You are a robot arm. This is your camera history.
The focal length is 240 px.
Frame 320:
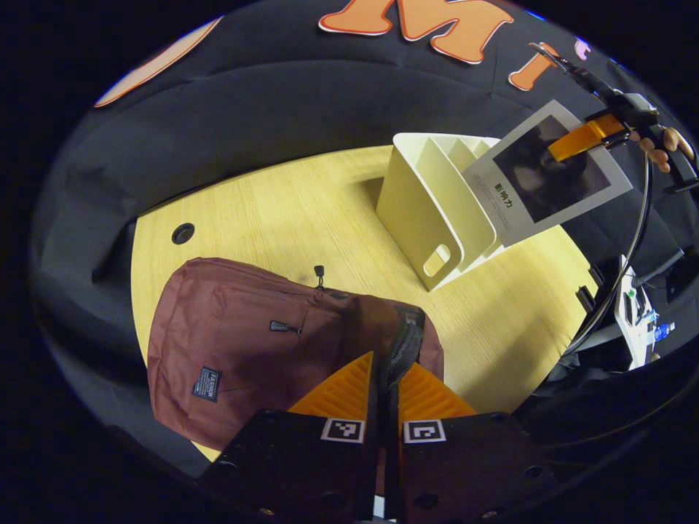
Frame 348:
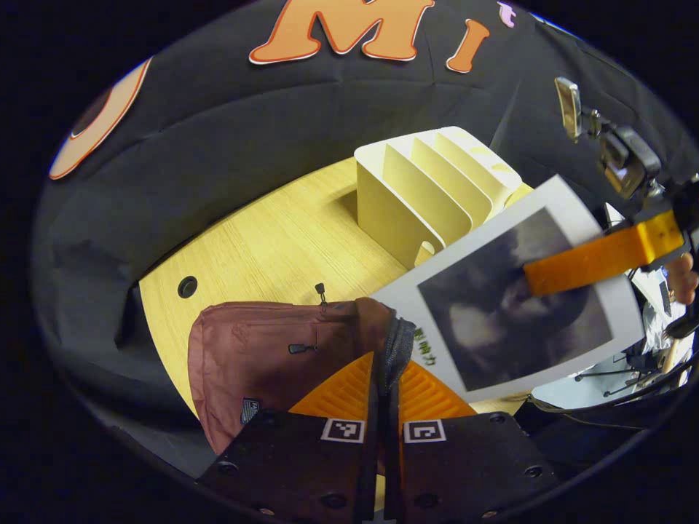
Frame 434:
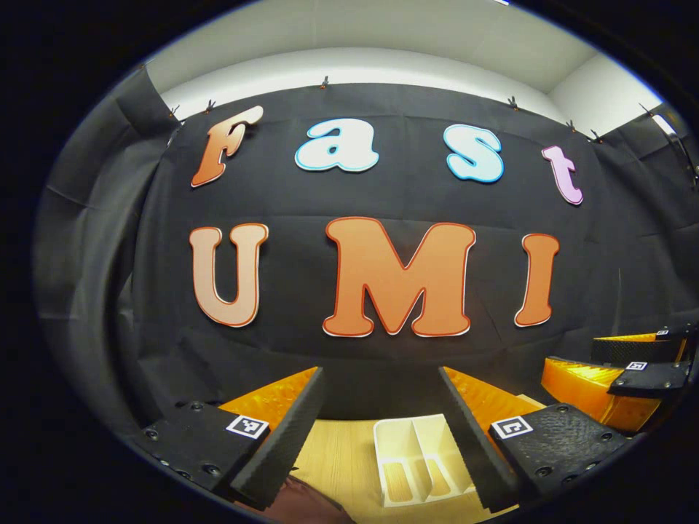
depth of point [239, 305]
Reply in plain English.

The z-distance from the camera to point [239, 305] is 584 mm.

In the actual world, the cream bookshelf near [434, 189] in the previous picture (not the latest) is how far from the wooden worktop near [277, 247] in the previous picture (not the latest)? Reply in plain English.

In the real scene, the cream bookshelf near [434, 189] in the previous picture (not the latest) and the wooden worktop near [277, 247] in the previous picture (not the latest) are separated by 336 mm, point to point.

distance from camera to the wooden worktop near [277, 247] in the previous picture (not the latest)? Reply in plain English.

In camera coordinates, the wooden worktop near [277, 247] in the previous picture (not the latest) has a depth of 479 mm.

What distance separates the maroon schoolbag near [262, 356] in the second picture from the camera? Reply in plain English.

The range from the camera to the maroon schoolbag near [262, 356] in the second picture is 270 mm.

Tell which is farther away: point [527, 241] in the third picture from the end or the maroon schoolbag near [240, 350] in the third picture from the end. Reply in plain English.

Comparing point [527, 241] in the third picture from the end with the maroon schoolbag near [240, 350] in the third picture from the end, the object at greater depth is point [527, 241] in the third picture from the end.

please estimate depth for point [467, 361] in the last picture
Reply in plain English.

The estimated depth of point [467, 361] in the last picture from the camera is 541 mm.

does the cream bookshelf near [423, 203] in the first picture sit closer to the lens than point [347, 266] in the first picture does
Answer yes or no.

yes

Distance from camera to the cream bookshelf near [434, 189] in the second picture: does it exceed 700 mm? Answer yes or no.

no

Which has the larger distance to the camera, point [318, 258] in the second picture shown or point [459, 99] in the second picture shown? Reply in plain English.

Comparing how far point [318, 258] in the second picture shown and point [459, 99] in the second picture shown are from the camera, the farther is point [459, 99] in the second picture shown.

